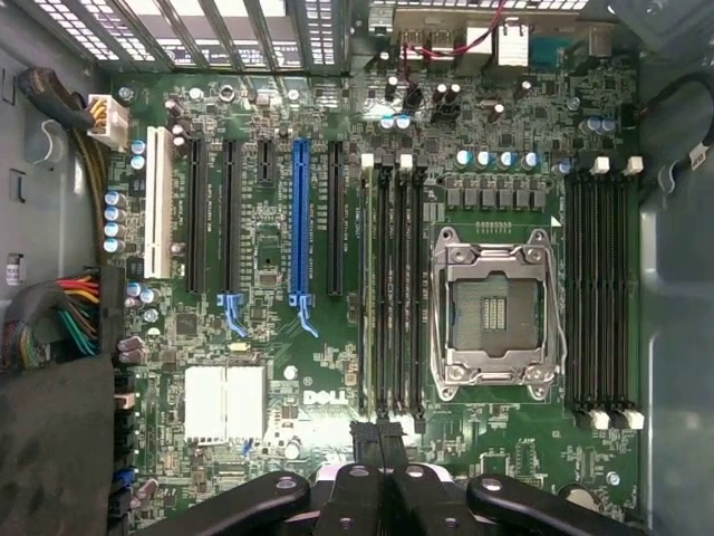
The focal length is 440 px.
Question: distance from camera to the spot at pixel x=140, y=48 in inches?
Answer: Roughly 9.3in from the viewpoint.

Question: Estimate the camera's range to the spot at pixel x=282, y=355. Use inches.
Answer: Roughly 10.2in.

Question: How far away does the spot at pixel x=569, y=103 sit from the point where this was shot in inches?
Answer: Looks like 10.5in.

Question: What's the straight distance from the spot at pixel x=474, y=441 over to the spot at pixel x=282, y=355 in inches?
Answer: It comes to 5.0in.

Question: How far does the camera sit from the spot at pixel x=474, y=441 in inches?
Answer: It's 10.3in away.

